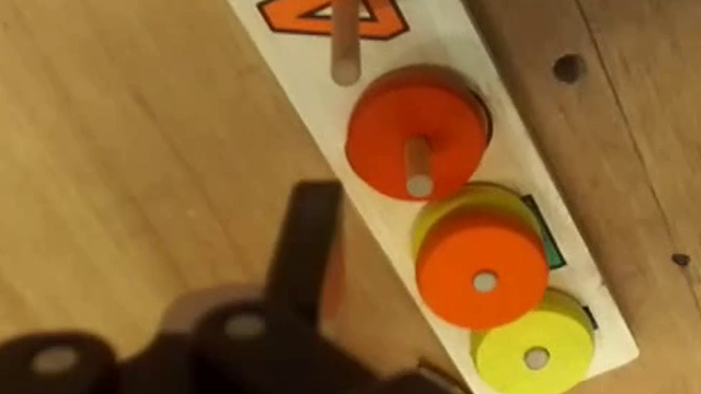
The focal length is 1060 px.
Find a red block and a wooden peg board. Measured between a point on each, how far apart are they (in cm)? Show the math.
Red block: pixel (419, 133), depth ≈ 27.8 cm
Wooden peg board: pixel (449, 25), depth ≈ 27.9 cm
Gap across the image ≈ 3.0 cm
Depth gap = 27.9 − 27.8 = 0.1 cm
Distance = √(gap across the image² + depth gap²) = √(3.0² + 0.1²) = 3.0 cm
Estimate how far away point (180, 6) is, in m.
0.283
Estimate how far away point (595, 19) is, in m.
0.292
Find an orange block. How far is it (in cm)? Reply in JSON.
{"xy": [483, 268], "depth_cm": 28.8}
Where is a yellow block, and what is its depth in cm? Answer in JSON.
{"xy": [533, 348], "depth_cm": 31.4}
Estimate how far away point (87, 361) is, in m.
0.106
